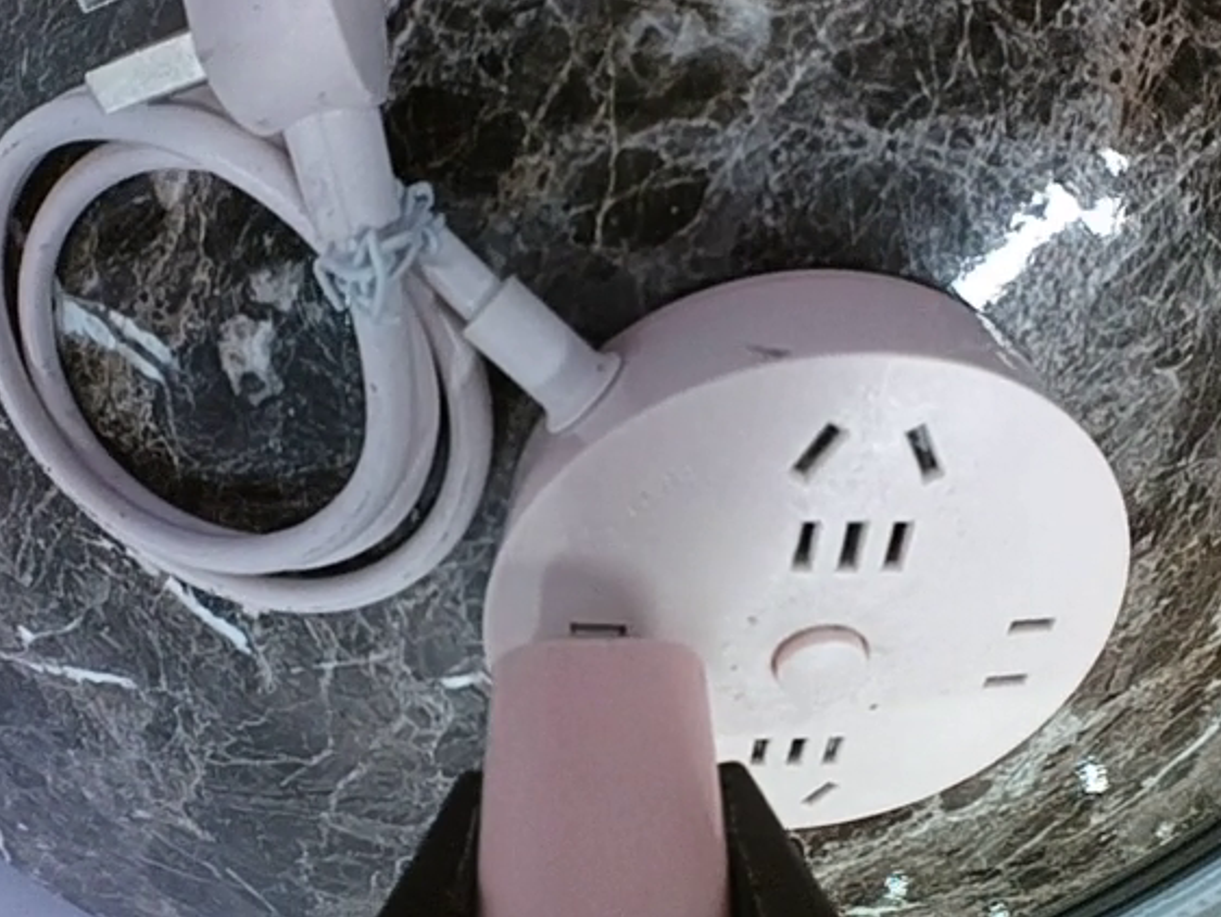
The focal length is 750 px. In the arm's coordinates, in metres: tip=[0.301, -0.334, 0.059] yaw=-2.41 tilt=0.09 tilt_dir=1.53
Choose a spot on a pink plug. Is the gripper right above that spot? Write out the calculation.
Pink plug: pixel (602, 765)
Where the gripper would land: (625, 579)
Gap right in the picture ≈ 0.000 m
Gap up in the picture ≈ 0.023 m (as if seen from straight overhead; perspective puts the point's pixel below the landing spot)
Picture right, in the arm's axes = (cos(yaw), sin(yaw)) = (cos(-2.41), sin(-2.41)) = (-0.744, -0.668)
Picture up, in the arm's axes = (-sin(yaw), cos(yaw)) = (0.668, -0.744)
Move = gap right · picture right + gap up · picture up = 0.000 · (-0.744, -0.668) + 0.023 · (0.668, -0.744) = (0.015, -0.017) m
Goal = tip + move = (0.301, -0.334) + (0.015, -0.017) = (0.316, -0.351) m
Distance to move = √(0.015² + (-0.017)²) = 0.023 m
Lined up (within 0.02 m)? 0.023 ≥ 0.02, so no
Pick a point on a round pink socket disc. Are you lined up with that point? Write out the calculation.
Round pink socket disc: pixel (874, 513)
Where the gripper would land: (625, 579)
Gap right in the picture ≈ 0.033 m
Gap up in the picture ≈ 0.036 m
Picture right, in the arm's axes = (cos(yaw), sin(yaw)) = (cos(-2.41), sin(-2.41)) = (-0.744, -0.668)
Picture up, in the arm's axes = (-sin(yaw), cos(yaw)) = (0.668, -0.744)
Move = gap right · picture right + gap up · picture up = 0.033 · (-0.744, -0.668) + 0.036 · (0.668, -0.744) = (-0.001, -0.049) m
Goal = tip + move = (0.301, -0.334) + (-0.001, -0.049) = (0.300, -0.383) m
Distance to move = √((-0.001)² + (-0.049)²) = 0.049 m
Lined up (within 0.02 m)? 0.049 ≥ 0.02, so no
